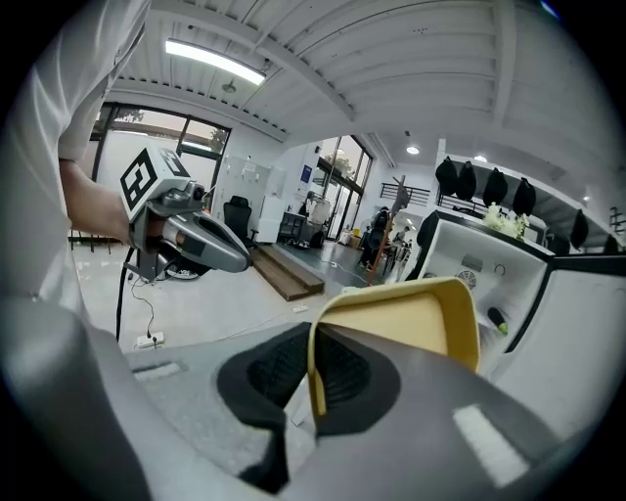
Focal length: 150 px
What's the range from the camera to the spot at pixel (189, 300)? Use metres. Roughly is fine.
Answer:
1.27 m.
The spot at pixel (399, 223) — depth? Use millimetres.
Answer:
5423 mm.
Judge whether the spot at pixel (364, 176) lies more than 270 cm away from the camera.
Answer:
Yes.
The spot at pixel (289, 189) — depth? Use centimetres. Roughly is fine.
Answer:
370 cm.
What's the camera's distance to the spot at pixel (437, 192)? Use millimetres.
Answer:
835 mm.
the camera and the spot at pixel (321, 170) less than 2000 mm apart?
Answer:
No.
